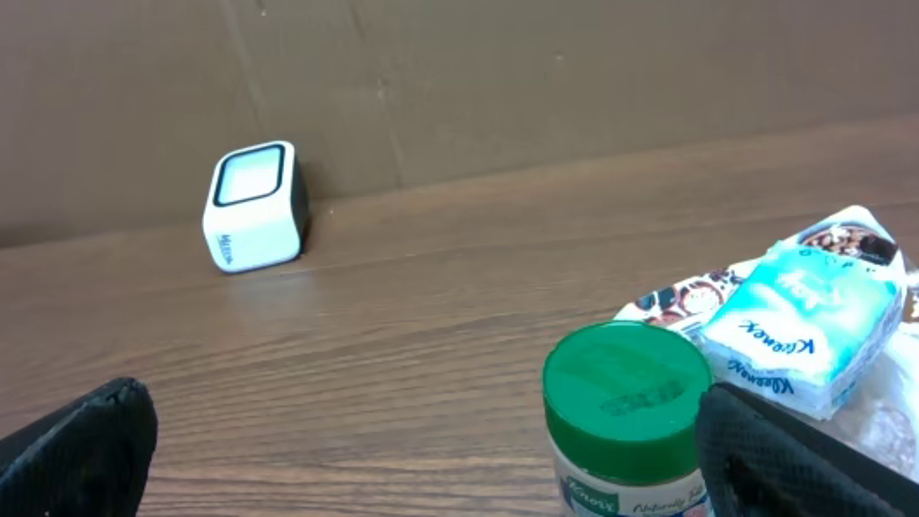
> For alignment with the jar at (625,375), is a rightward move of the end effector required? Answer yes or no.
Yes.
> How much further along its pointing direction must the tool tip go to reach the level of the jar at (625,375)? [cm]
Approx. 10.1 cm.
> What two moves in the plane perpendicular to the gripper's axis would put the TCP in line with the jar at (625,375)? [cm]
Right 7.6 cm; down 8.2 cm.
